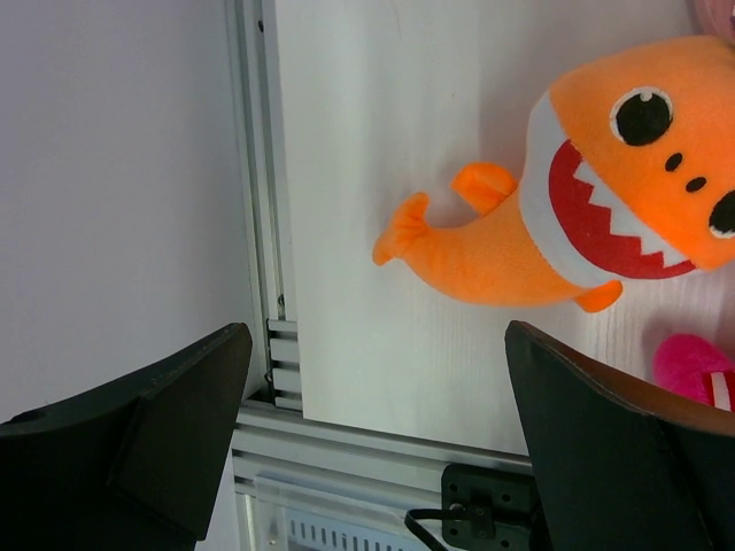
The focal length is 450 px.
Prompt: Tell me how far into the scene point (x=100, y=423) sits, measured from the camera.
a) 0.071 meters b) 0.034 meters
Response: a) 0.071 meters

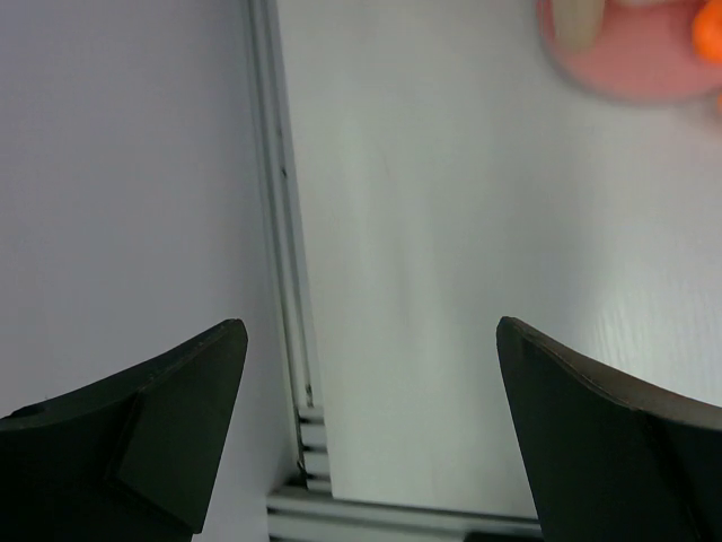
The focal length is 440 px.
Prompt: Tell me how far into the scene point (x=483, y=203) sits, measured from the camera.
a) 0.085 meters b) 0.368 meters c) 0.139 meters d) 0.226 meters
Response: b) 0.368 meters

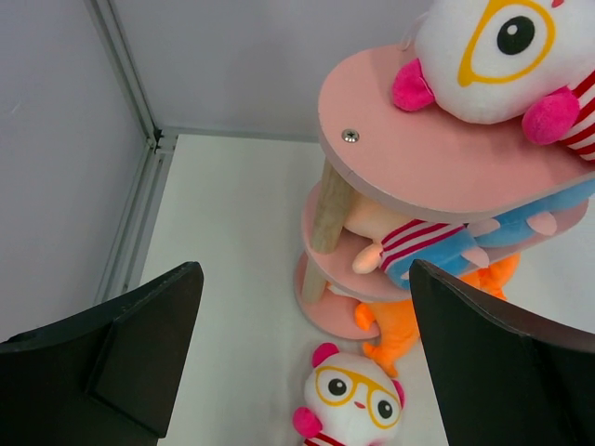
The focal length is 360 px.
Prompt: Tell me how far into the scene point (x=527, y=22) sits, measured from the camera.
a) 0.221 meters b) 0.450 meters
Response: a) 0.221 meters

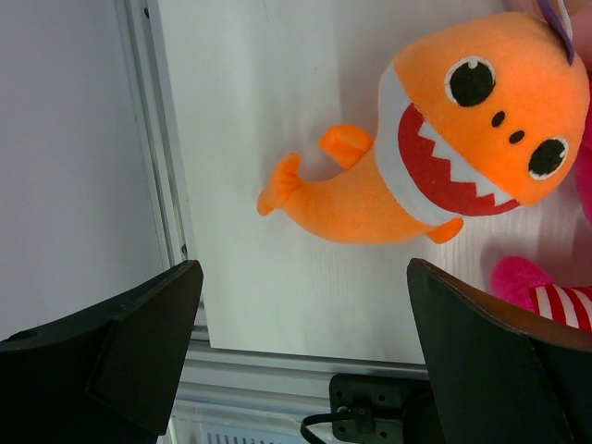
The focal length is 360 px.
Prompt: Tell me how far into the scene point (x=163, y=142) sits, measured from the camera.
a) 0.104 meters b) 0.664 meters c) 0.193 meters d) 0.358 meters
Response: d) 0.358 meters

